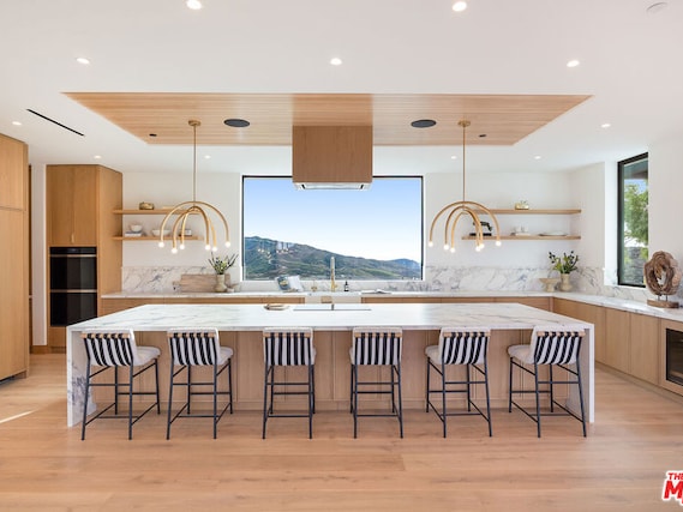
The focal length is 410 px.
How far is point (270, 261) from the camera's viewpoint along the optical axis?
680 cm

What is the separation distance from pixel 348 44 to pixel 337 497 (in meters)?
2.74

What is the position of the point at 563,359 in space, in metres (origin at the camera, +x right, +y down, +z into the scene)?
(1.76, 0.82, 3.24)

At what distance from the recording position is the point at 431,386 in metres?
3.77

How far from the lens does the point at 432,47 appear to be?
8.20ft

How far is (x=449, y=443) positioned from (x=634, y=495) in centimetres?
114

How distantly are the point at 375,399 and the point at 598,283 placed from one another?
13.1ft

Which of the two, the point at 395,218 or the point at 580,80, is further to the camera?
the point at 395,218

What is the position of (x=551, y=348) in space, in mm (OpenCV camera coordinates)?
(1657, 729, 3224)

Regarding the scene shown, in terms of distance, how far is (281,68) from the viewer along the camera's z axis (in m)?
2.76

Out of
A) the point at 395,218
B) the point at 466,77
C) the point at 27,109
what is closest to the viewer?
the point at 466,77

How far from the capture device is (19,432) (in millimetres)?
3256

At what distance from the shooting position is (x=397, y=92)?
3.14 metres

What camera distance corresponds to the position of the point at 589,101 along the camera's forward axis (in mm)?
3376

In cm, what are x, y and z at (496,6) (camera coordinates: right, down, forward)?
(80, -129, 210)

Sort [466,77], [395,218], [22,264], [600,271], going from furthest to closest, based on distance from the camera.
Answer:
1. [395,218]
2. [600,271]
3. [22,264]
4. [466,77]

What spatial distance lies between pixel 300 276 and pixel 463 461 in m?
4.34

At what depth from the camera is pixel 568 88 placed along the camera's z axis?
3082 millimetres

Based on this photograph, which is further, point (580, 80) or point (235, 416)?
point (235, 416)

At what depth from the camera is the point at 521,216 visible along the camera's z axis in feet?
21.5

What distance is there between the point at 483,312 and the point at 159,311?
317 centimetres

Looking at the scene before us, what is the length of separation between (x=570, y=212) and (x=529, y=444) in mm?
4344

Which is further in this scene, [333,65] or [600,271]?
[600,271]
